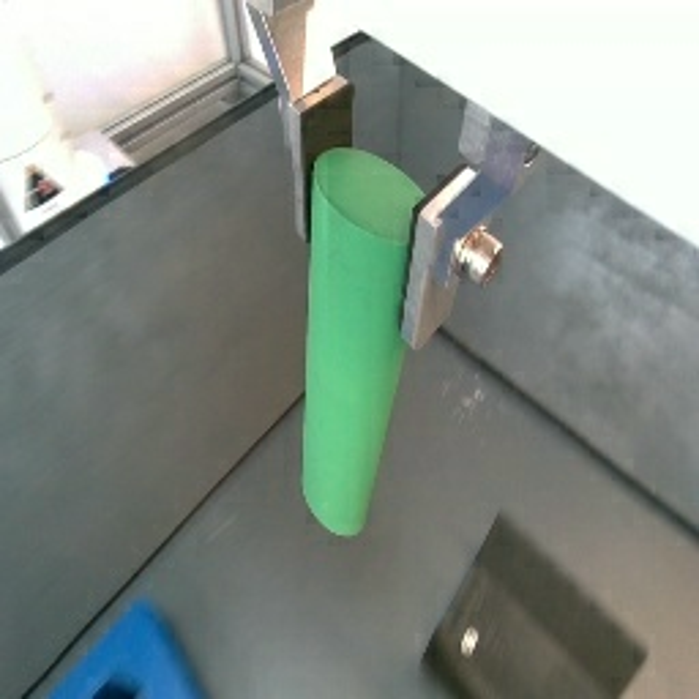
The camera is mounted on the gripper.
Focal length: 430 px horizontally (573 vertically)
Looking at this photo, what's the depth of the spot at [217, 69]? Answer in a sentence. I'd say 87.2 centimeters.
In this picture, how far from the camera is the spot at [509, 577]? Answer in a sentence. It's about 34.9 centimeters away.
depth from camera for the spot at [80, 211]
Answer in a sentence. I'd say 35.0 centimeters.
Is the gap between the camera and the spot at [203, 271] smaller than 60 centimeters? yes
Which is closer: the spot at [424, 380], the spot at [307, 116]? Tell me briefly. Going with the spot at [307, 116].
Judging from the image, how far is the spot at [424, 380] from the spot at [258, 277]? Answer in a sentence. I'd say 19.5 centimeters.
How far from the camera would you say the spot at [258, 277] is? Tell me briefly. About 42.6 centimeters from the camera.
